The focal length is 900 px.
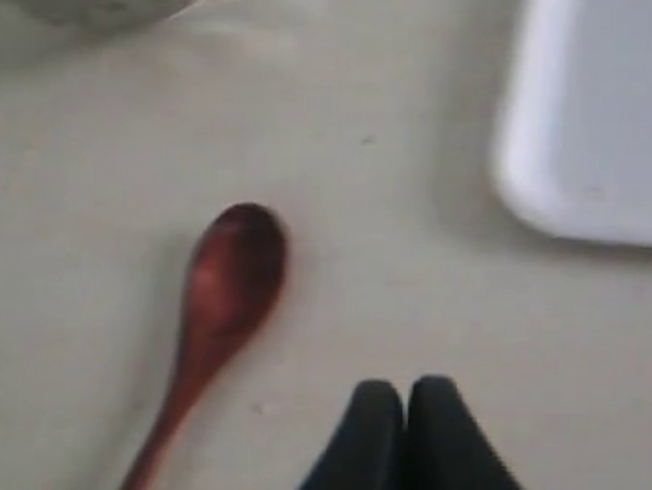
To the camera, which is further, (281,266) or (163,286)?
(163,286)

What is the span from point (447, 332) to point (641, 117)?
0.097 meters

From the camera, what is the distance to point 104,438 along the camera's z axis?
33.0cm

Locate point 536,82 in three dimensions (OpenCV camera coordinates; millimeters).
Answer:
(74, -57, 308)

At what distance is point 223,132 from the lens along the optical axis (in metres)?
0.373

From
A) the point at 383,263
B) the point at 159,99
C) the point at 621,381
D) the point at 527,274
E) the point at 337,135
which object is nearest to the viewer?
the point at 621,381

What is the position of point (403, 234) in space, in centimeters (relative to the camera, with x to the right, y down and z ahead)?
(2.7, -0.4, 31.1)

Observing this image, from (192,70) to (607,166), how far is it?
19.4 cm

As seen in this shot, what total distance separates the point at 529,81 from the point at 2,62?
0.916 feet

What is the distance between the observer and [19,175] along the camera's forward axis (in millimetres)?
416

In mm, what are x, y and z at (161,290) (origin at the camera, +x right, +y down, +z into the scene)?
(-62, 17, 349)

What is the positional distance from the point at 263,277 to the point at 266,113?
3.16 inches

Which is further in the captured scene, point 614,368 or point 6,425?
point 6,425

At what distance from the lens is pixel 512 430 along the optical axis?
0.263m

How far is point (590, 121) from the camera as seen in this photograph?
0.298 metres

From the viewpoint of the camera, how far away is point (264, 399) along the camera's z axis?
0.307m

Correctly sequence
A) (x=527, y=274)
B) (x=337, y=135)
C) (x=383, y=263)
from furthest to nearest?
(x=337, y=135)
(x=383, y=263)
(x=527, y=274)

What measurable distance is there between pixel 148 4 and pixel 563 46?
180 mm

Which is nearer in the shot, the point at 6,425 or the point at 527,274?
the point at 527,274

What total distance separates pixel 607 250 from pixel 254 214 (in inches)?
4.94

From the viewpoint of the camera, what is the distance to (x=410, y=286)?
300 mm

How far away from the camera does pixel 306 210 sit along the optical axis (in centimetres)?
33.5

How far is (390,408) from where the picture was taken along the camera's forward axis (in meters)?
0.106
